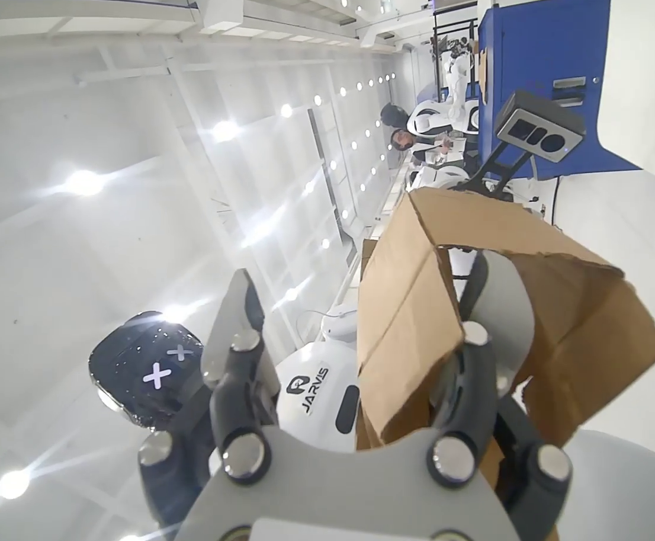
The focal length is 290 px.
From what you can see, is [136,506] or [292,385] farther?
[136,506]

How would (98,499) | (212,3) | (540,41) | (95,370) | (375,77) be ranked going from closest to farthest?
(95,370) < (540,41) < (98,499) < (212,3) < (375,77)

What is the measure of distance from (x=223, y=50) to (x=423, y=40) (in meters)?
4.711

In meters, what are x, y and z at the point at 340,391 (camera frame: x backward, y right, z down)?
(-0.393, 0.023, 0.167)

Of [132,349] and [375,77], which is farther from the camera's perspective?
[375,77]

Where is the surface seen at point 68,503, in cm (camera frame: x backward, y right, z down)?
(-263.3, -253.4, 226.6)

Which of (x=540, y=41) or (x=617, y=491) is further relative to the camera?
(x=540, y=41)

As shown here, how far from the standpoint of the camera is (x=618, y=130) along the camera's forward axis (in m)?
0.441

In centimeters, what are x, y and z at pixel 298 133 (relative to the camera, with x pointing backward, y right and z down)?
(-557.9, -50.8, -272.7)

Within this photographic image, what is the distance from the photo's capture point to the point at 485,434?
6.3 centimetres

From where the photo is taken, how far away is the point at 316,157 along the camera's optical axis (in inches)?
235.00

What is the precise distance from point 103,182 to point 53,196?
0.498 metres

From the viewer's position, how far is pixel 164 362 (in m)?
0.466

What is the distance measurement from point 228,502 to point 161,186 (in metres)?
4.222

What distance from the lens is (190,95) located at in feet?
12.745

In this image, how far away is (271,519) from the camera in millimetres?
48

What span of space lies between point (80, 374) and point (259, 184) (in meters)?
3.418

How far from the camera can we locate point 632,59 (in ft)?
1.259

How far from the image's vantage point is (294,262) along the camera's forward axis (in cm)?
524.3

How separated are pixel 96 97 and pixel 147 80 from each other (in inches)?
27.29

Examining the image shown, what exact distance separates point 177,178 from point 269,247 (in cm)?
171.1

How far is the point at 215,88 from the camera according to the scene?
4191mm

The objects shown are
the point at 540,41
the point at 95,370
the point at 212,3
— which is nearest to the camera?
the point at 95,370
